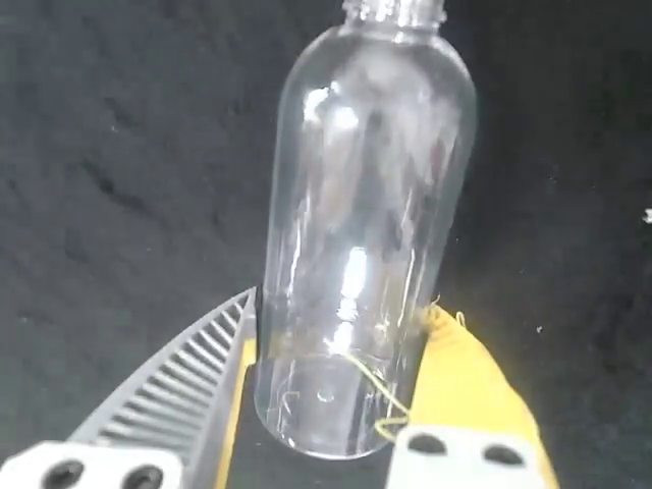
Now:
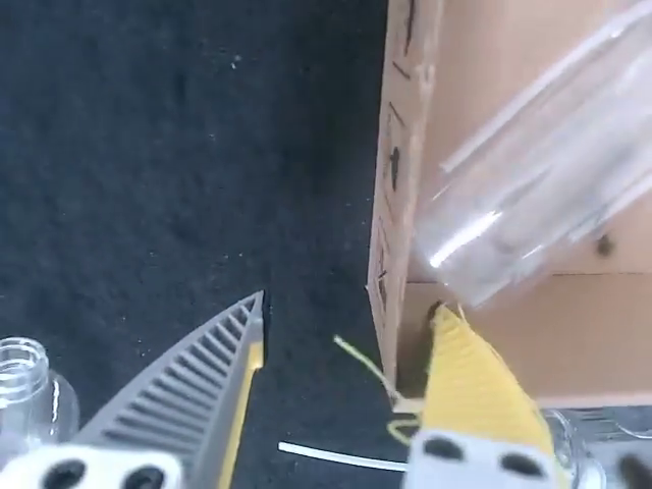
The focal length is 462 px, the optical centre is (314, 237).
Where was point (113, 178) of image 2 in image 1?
out of view
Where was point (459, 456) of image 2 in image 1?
on the gripper
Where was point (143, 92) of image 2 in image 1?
out of view
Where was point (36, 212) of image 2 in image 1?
out of view
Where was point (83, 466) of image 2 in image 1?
on the gripper
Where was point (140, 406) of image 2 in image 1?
on the gripper
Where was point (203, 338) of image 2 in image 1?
on the gripper
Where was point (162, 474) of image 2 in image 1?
on the gripper
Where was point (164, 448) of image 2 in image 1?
on the gripper
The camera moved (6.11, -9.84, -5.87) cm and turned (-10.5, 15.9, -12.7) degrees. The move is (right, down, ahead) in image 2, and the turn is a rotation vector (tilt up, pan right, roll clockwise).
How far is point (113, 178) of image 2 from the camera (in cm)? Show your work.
Match in image 1: out of view, so can't triangulate
Estimated depth ~ 13.8 cm
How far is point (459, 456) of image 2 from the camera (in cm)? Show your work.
Match in image 1: it moves with the camera, so can't triangulate
Estimated depth ~ 7.7 cm
